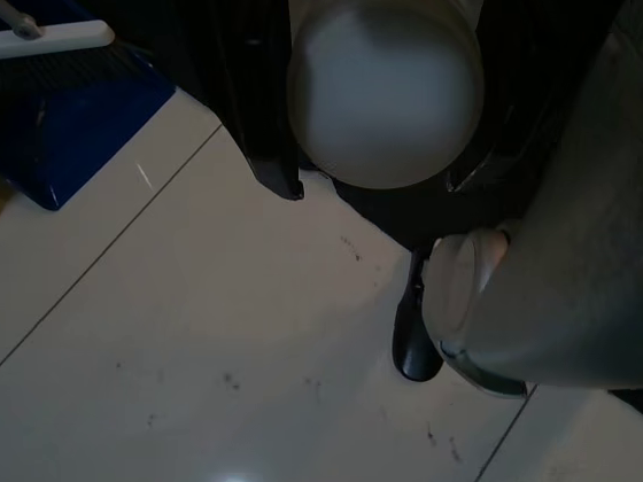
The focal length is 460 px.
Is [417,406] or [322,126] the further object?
[417,406]

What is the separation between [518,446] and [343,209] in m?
0.380

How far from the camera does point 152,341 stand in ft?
1.961

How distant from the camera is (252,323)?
1.962 feet

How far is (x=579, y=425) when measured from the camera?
560 millimetres

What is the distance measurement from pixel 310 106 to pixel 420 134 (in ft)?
0.065

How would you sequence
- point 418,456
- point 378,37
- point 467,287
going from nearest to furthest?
point 378,37 < point 467,287 < point 418,456

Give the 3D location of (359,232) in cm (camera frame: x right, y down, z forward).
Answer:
(5.3, -1.2, 62.4)

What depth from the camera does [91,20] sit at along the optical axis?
0.607 metres

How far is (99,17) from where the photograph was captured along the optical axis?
0.679 meters

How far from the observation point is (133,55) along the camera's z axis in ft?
2.077

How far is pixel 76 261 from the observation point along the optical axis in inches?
24.75

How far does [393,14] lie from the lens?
0.069 metres

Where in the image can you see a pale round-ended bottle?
(382, 86)

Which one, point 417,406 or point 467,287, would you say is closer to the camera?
point 467,287

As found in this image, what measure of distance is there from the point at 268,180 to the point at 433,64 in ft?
0.125

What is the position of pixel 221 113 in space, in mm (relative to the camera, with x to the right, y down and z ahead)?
(-16, -21, 74)

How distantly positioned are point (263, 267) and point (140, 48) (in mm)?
369

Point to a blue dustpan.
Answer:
(49, 119)
